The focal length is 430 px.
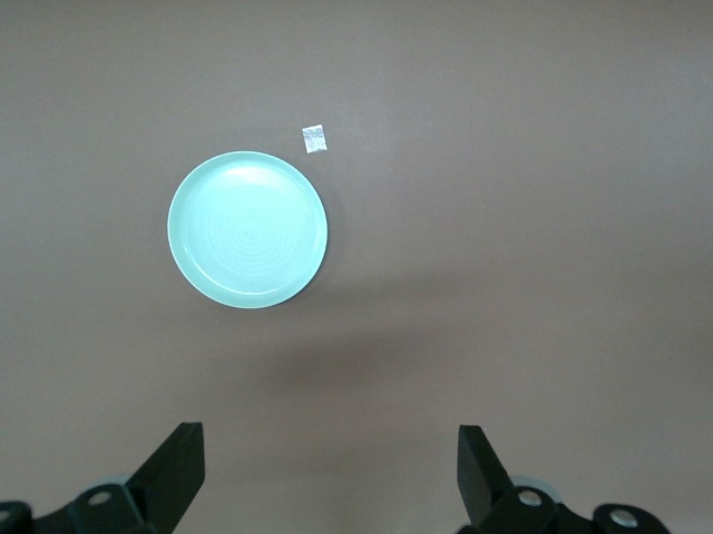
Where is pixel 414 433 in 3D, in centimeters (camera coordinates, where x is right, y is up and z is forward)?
(7.4, -21.7, 57.8)

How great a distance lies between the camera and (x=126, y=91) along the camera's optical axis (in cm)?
48.6

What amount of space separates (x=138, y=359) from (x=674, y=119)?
0.734m

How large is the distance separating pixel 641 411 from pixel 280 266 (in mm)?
534

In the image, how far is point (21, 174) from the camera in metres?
0.492

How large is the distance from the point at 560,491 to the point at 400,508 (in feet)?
0.757

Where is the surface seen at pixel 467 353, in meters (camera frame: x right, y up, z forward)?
(0.141, -0.107, 0.565)

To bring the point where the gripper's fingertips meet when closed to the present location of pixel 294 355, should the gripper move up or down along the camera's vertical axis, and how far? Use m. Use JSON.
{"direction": "down", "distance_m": 0.044}

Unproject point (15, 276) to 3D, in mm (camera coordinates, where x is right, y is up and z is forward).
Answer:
(-411, -6, 509)

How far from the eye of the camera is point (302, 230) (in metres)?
0.521

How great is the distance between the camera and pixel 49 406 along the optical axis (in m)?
0.537

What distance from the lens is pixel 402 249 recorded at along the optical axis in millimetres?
537

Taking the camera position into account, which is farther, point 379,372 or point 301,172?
point 379,372

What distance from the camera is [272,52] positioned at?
1.608ft

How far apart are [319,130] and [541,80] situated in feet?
0.902

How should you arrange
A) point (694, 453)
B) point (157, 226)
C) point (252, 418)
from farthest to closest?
point (694, 453) → point (252, 418) → point (157, 226)

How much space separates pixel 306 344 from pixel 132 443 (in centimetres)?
26.1

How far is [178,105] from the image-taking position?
0.492 m

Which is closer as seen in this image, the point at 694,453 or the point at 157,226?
the point at 157,226

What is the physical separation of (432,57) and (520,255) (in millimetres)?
264

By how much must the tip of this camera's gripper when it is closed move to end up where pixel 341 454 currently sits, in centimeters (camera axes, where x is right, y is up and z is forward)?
(-1.4, -18.2, 41.2)

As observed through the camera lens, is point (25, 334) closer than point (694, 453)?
Yes

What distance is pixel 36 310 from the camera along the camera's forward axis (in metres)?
0.517

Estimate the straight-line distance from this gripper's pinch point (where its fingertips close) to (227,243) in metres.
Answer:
0.396

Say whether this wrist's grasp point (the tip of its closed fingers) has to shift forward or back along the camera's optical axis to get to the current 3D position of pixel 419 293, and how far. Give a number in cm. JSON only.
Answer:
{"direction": "forward", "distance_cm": 38.4}

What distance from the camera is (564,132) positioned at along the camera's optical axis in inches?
20.79

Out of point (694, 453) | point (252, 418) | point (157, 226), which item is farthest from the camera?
point (694, 453)
